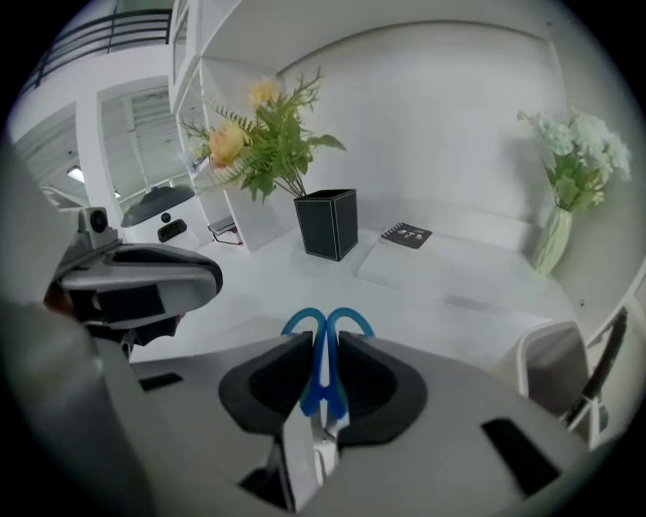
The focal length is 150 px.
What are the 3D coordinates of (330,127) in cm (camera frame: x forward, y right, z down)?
(33.2, 1.2, -34.7)

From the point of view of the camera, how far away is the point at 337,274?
26.4cm

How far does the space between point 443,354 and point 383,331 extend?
7.3cm

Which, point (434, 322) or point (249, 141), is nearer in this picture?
point (249, 141)

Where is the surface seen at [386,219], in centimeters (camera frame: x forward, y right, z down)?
(38.0, 15.8, -10.2)

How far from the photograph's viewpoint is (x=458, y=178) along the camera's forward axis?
0.791ft

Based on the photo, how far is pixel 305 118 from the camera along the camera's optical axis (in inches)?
13.66

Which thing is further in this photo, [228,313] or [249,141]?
[228,313]

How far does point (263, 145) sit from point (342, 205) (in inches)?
6.15

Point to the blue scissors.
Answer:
[328,326]

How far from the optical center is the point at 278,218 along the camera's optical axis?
0.436 m

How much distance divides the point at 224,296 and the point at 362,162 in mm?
435

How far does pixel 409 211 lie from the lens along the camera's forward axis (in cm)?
33.7

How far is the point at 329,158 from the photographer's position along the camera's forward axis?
0.384 meters

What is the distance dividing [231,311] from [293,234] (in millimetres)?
281

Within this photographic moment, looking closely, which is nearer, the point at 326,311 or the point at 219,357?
the point at 219,357

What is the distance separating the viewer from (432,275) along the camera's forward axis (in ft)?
0.667

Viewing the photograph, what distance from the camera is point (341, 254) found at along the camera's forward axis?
29.4cm
